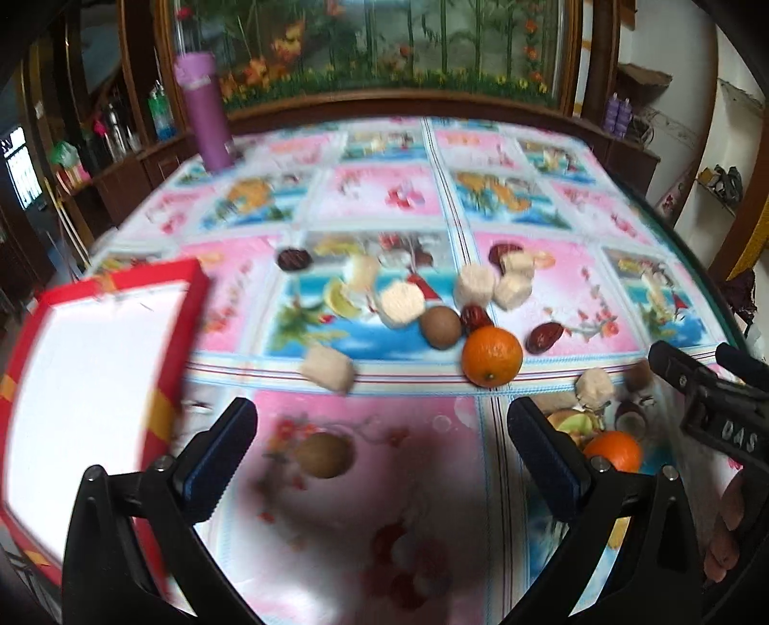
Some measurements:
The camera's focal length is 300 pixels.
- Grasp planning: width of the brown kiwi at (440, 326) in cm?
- 2.3 centimeters.
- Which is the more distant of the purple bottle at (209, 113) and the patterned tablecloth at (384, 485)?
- The purple bottle.
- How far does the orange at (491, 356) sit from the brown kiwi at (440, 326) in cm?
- 3.5 centimeters.
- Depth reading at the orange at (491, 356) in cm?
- 13.5 centimeters.
